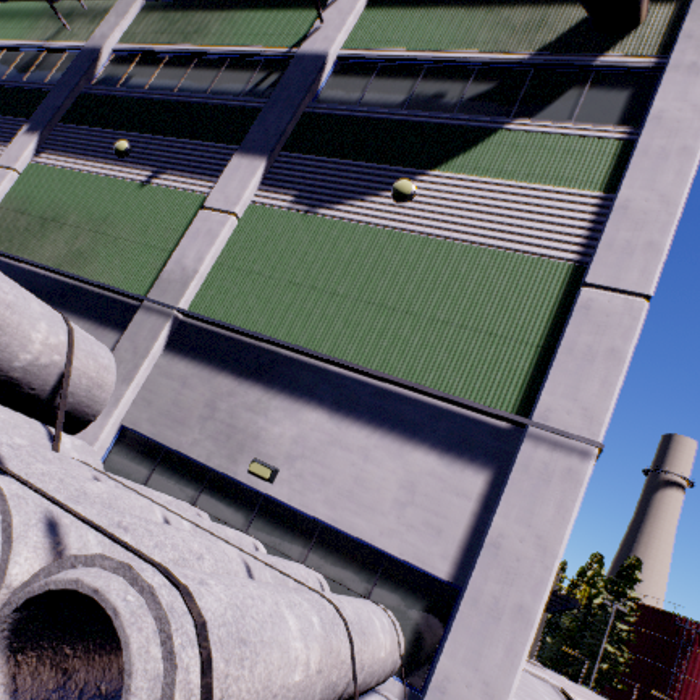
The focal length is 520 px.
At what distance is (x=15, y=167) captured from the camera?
1467 centimetres

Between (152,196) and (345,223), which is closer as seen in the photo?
(345,223)

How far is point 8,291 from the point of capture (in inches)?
290

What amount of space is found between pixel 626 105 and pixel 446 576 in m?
9.11

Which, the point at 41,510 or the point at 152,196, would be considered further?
the point at 152,196

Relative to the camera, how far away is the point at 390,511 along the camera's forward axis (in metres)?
7.77

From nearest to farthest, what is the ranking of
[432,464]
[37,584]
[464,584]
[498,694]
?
[37,584] → [498,694] → [464,584] → [432,464]

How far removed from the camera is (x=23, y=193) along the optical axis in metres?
14.3

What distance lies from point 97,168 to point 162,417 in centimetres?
803

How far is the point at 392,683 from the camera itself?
6677 millimetres

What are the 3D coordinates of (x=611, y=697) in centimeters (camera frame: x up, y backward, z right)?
(-4223, -6084, 3167)

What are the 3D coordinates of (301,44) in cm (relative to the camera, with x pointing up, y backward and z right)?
(765, -1384, -127)

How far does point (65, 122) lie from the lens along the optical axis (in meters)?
15.4

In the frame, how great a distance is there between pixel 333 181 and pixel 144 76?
27.0 feet

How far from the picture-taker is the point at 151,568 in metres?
2.26

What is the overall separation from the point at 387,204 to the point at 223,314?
392cm

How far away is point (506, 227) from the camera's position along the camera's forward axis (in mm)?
9647

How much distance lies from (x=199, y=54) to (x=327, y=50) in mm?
4306

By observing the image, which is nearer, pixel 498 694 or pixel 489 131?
pixel 498 694

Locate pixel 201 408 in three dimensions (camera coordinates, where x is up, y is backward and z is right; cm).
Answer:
(-112, -953, -281)

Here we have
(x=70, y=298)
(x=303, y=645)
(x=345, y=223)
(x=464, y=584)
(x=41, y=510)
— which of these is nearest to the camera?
(x=41, y=510)

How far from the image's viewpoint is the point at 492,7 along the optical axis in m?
12.5

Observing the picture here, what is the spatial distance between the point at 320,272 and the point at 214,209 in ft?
10.5
